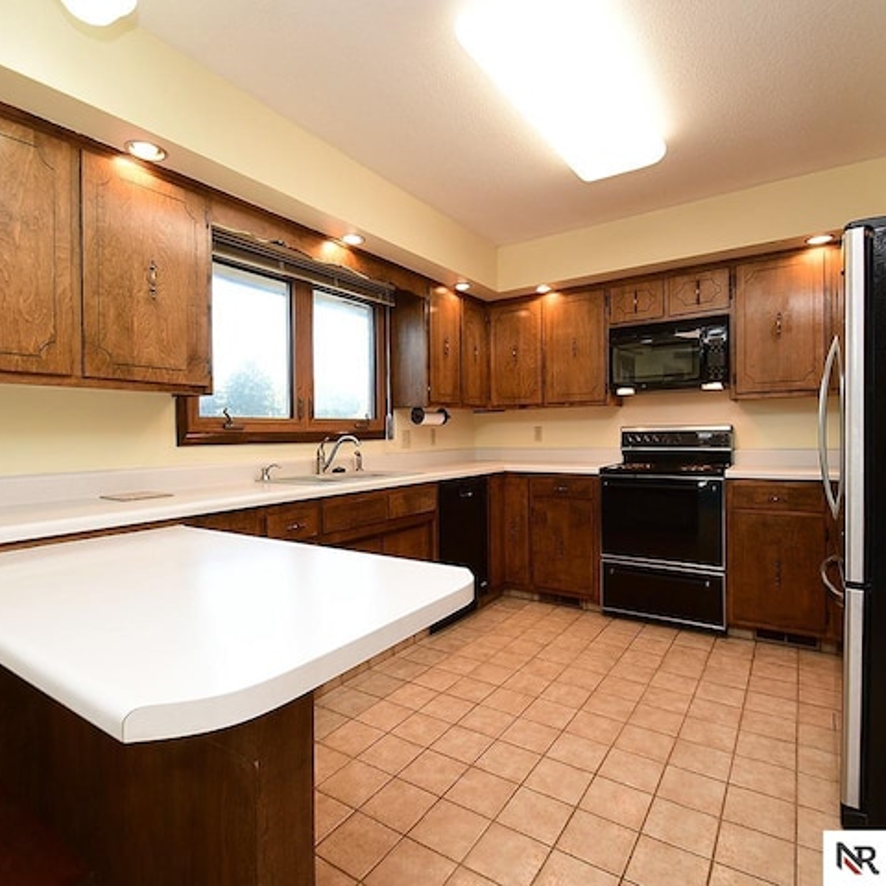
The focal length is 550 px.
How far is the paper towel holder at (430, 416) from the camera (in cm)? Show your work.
Edges: (410, 416), (450, 418)
Real size ≈ 27.8 cm
Apparent size = √((450 - 410)² + (418 - 416)²) = 40 px
Depth = focal length · real size / apparent size = 550 · 27.8 / 40 = 382.2 cm
